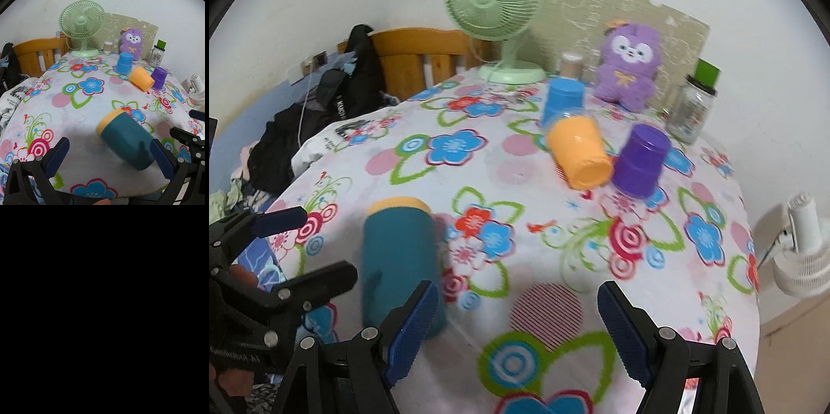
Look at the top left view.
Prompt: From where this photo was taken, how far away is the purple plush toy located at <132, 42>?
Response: Depth: 473 millimetres.

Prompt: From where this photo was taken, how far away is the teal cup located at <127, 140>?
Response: Depth: 133 millimetres.

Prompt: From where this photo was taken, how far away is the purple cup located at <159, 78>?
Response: Depth: 301 millimetres.

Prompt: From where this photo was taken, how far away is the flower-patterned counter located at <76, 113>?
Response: Depth: 223 millimetres.

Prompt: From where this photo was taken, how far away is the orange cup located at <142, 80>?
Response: Depth: 288 millimetres.

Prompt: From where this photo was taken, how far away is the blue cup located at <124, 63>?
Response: Depth: 343 millimetres.

